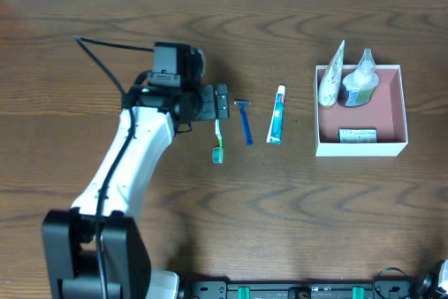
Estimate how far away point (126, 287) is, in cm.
43.3
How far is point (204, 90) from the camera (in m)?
0.750
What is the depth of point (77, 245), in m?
0.474
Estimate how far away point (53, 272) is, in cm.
43.3
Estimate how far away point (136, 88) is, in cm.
59.1
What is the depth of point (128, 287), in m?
0.433
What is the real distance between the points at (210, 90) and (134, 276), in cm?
38.8
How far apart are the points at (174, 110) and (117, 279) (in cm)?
24.8
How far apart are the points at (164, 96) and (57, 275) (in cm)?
26.3
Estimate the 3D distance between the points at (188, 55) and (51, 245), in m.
0.355
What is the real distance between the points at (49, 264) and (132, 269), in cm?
8.7
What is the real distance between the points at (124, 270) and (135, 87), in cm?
27.6
